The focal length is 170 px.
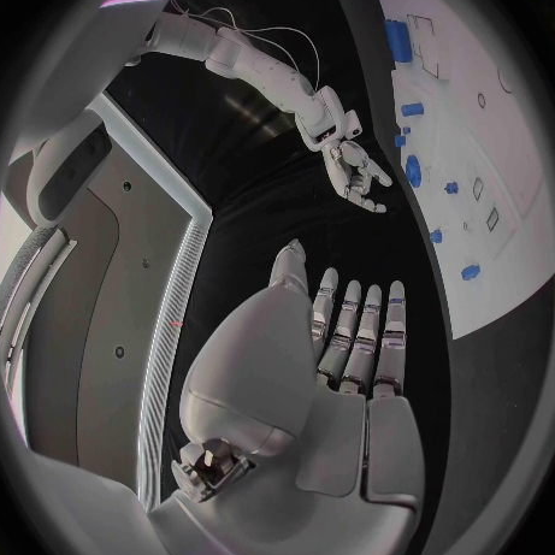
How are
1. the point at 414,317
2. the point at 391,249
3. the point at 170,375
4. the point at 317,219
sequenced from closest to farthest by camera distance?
the point at 414,317 → the point at 391,249 → the point at 317,219 → the point at 170,375

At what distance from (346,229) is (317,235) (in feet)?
0.466

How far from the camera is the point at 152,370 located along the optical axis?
2.997 feet

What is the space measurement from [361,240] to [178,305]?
1.321 m

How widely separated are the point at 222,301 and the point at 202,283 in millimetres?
346

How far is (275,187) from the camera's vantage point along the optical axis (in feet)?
3.780

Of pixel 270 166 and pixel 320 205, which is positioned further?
pixel 270 166

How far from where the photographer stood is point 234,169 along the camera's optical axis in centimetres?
132.1

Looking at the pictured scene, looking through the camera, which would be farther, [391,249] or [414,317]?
[391,249]

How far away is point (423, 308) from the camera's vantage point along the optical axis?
405 mm

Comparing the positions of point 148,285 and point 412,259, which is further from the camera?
point 148,285

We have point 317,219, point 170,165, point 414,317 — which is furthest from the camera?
point 170,165

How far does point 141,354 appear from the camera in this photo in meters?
0.882

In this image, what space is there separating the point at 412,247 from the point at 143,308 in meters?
1.603

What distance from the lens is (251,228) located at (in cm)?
111.6

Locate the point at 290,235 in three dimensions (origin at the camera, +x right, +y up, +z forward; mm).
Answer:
(71, 183, 866)

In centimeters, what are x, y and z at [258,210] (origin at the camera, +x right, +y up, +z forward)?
(-14.2, 39.9, 115.6)

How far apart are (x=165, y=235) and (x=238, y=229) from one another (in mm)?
659

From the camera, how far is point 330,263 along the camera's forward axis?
669 millimetres

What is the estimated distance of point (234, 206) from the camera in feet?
4.713

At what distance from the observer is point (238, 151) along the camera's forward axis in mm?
1183

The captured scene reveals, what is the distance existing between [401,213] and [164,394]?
1.689m

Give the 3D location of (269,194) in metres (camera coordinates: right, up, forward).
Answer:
(-0.063, 0.499, 1.157)
